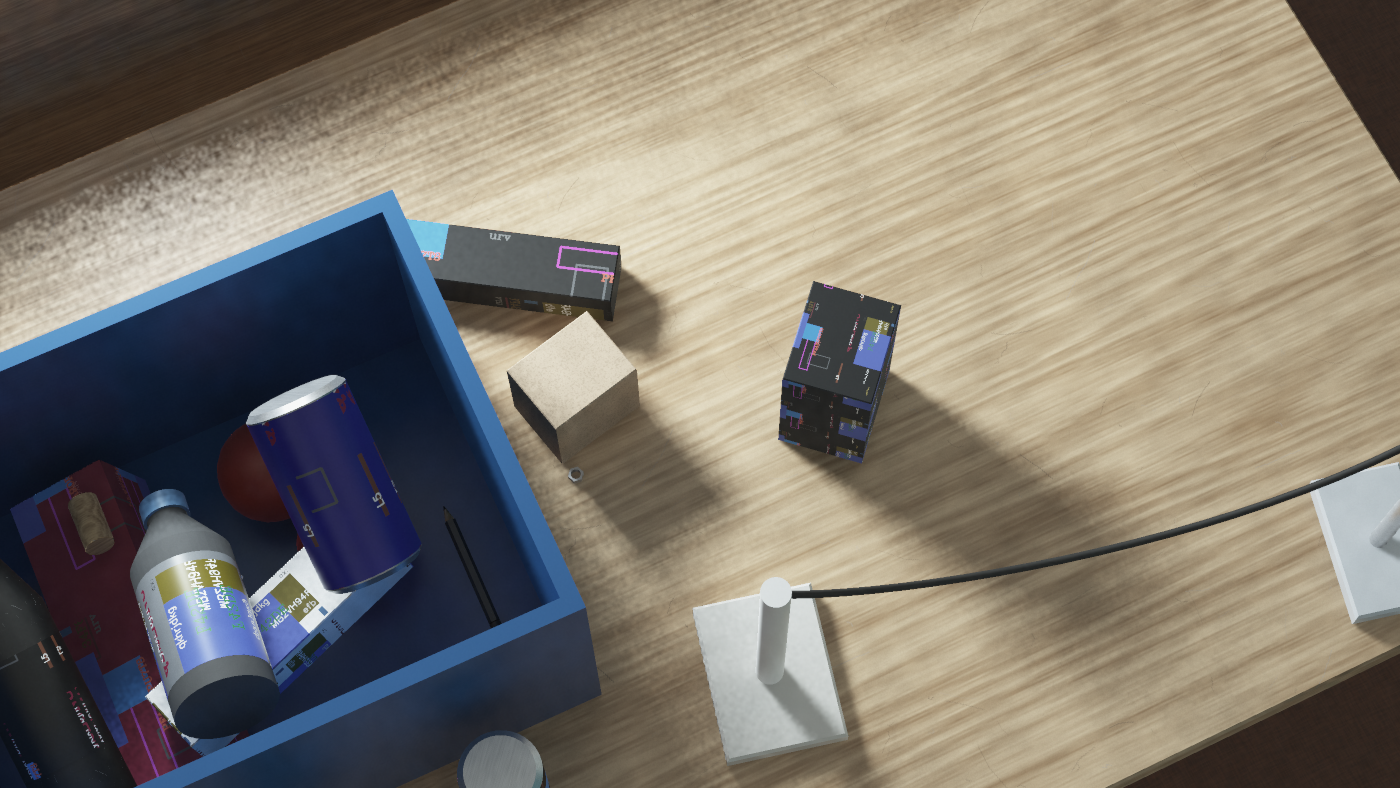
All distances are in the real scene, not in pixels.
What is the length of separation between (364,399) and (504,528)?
138mm

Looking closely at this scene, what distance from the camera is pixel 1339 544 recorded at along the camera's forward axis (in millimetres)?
1725

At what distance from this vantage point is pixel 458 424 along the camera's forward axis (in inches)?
69.77

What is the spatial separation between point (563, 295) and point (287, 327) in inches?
7.87

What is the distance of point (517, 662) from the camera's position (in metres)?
1.543

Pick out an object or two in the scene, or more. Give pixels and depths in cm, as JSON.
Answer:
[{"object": "pencil", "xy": [471, 570], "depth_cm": 172.8}, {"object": "cylinder", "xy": [91, 523], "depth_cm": 164.2}]

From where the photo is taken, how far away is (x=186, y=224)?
6.003ft

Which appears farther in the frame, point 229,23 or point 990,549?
point 229,23

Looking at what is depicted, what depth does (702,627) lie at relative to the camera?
1708 mm

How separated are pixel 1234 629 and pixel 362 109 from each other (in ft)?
2.384

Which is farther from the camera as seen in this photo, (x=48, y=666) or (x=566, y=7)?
(x=566, y=7)

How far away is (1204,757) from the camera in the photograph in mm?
2312

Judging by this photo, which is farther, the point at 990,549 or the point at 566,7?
the point at 566,7

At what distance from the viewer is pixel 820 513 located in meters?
1.751

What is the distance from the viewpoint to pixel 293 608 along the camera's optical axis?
159.9 cm

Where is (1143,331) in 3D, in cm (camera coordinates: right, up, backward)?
(31.4, 4.4, -179.6)

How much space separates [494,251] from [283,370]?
169 mm

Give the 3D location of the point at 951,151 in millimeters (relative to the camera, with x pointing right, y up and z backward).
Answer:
(183, 177, -1846)
